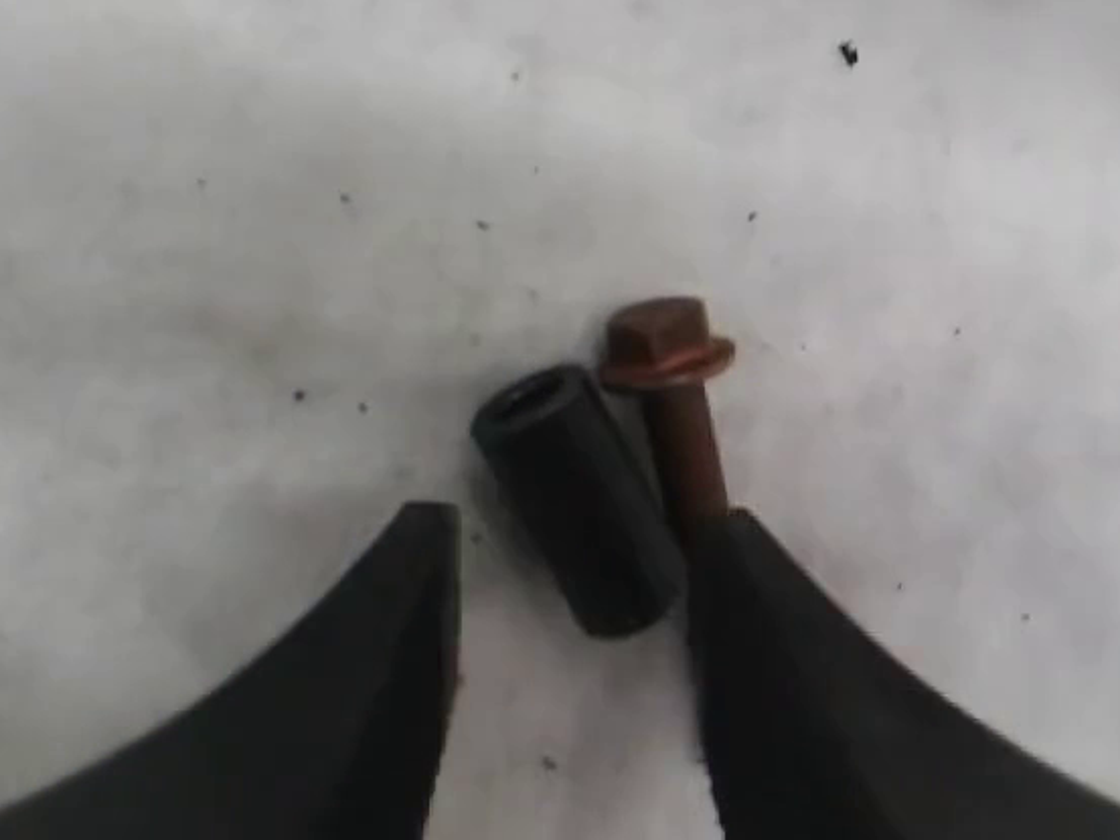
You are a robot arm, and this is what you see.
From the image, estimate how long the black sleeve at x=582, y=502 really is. 3.7 cm
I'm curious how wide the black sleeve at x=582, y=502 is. 1.9 cm
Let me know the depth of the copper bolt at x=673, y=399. 14.3 cm
